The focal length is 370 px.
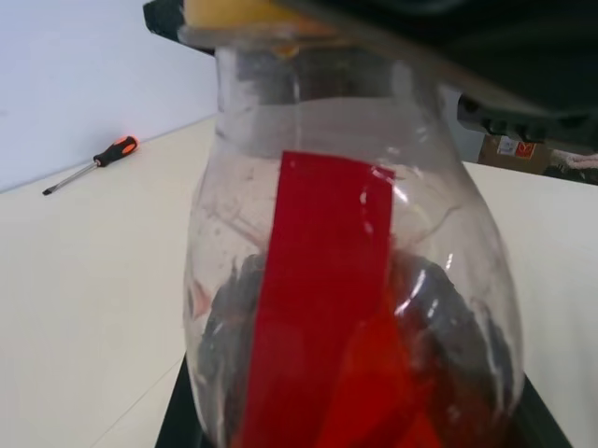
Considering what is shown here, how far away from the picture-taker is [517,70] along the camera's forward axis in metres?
0.066

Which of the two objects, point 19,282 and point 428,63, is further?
point 19,282

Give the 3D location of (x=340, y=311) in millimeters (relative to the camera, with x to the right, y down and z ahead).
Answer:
(7, 14, 61)

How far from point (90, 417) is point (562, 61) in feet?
0.901

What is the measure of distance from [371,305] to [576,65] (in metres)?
0.058

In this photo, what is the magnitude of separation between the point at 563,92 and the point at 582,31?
0.016m

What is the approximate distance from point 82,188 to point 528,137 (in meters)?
0.512

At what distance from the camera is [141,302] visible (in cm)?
30.2

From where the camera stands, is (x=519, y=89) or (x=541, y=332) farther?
(x=541, y=332)

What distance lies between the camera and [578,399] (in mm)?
237

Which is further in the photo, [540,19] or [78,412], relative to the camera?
[78,412]

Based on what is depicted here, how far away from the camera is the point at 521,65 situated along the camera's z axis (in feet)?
0.211

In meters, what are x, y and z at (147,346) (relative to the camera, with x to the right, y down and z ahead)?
(-0.110, 0.088, 0.264)

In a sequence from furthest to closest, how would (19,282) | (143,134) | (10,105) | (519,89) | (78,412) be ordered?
(143,134), (10,105), (19,282), (78,412), (519,89)

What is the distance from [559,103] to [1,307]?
0.377 m

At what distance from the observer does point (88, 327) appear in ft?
0.914

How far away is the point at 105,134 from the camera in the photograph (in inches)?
22.70

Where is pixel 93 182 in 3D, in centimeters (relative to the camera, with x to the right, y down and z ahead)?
(-28.0, -5.9, 49.9)

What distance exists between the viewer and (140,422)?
0.219 metres

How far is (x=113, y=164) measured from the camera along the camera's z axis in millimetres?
553

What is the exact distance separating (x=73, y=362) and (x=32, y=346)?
3.9 centimetres

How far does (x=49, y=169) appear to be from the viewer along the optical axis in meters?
0.520

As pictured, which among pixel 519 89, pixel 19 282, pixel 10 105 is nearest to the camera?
pixel 519 89
